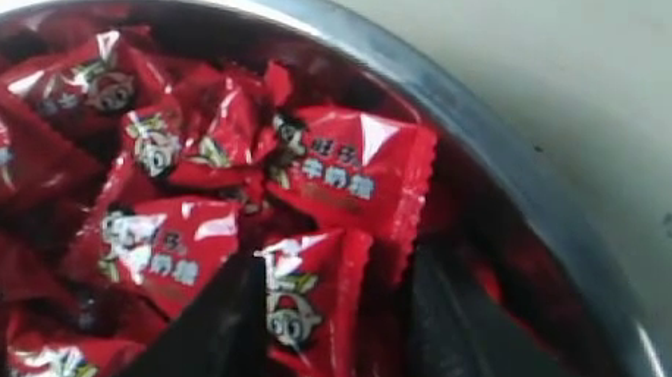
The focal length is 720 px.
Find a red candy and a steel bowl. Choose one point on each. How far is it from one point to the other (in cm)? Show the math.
Red candy: at (354, 169), depth ~ 13.4 cm
Steel bowl: at (207, 9), depth ~ 14.2 cm
Gap in the image plane ~ 4.2 cm
Depth gap = 14.2 - 13.4 = 0.8 cm
Distance = sqrt(gap in the image plane**2 + depth gap**2) = sqrt(4.2**2 + 0.8**2) = 4.3 cm
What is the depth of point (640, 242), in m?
0.144
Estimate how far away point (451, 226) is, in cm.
13.9
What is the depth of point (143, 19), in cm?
15.5
